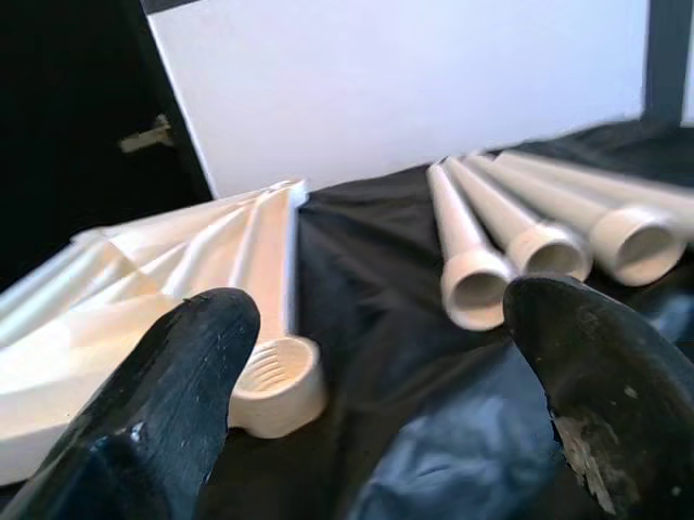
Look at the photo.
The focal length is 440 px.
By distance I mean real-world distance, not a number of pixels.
How distant is the point at (599, 260) from the point at (307, 154)?
~61.0 centimetres.
From this vantage point, how far off is the point at (613, 392)?
~6.7 centimetres.
Does the point at (567, 271) appear closer to the camera than the point at (450, 166) in this picture?
Yes.
Does the point at (564, 204) lie beyond 30 centimetres of the camera?
Yes.
please estimate depth for the point at (307, 154)
~82.1 centimetres.
